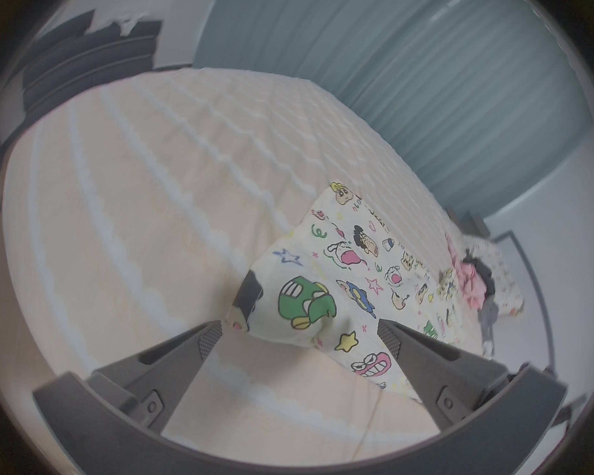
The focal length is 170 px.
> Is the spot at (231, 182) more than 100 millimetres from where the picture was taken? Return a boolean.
True
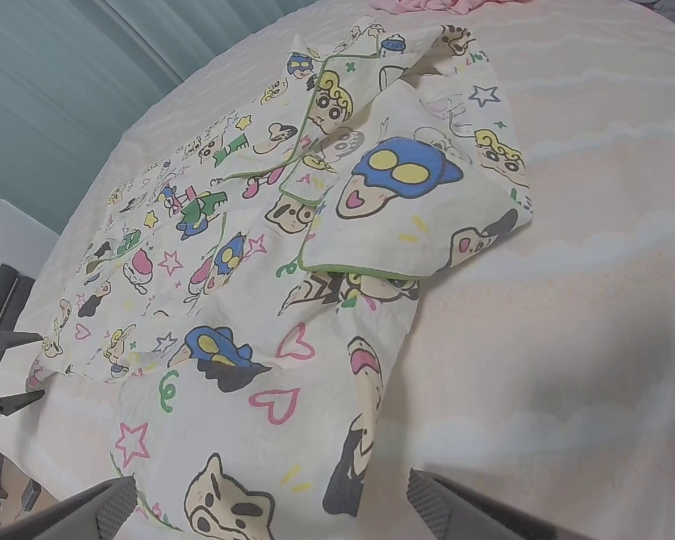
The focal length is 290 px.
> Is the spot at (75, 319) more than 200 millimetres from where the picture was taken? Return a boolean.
True
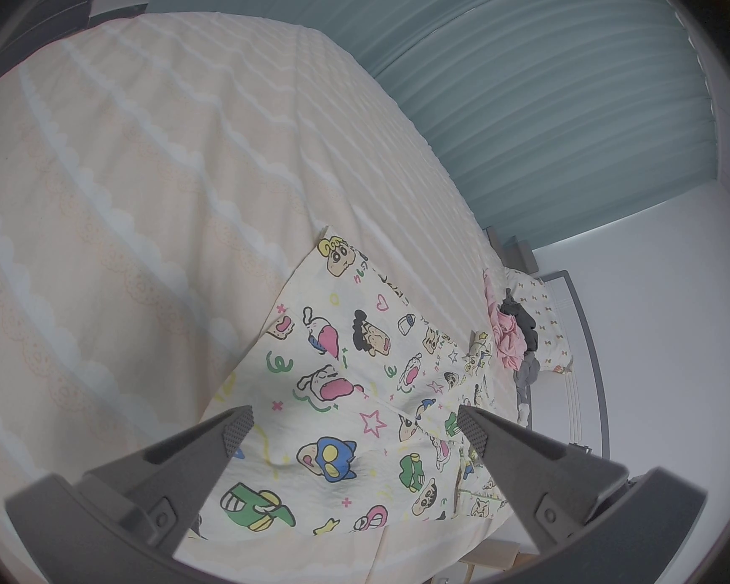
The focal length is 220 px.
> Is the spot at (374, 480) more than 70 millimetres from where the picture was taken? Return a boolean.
True
